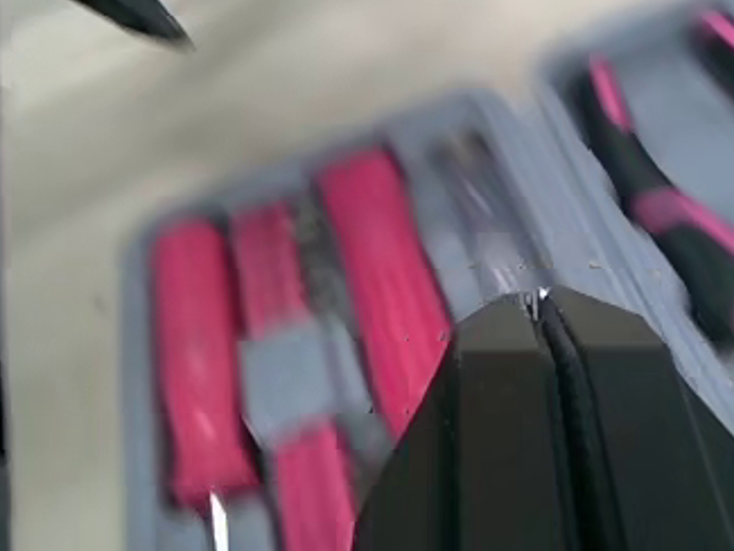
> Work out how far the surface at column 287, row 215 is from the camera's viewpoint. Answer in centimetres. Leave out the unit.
25.4
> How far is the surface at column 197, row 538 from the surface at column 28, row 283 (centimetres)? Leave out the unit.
13.1
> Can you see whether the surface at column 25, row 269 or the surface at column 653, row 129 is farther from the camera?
surface at column 25, row 269
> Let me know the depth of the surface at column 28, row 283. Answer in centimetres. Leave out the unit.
30.2
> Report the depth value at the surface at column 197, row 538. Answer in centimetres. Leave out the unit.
20.8
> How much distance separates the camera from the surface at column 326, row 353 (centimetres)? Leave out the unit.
22.3
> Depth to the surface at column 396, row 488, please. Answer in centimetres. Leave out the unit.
6.8
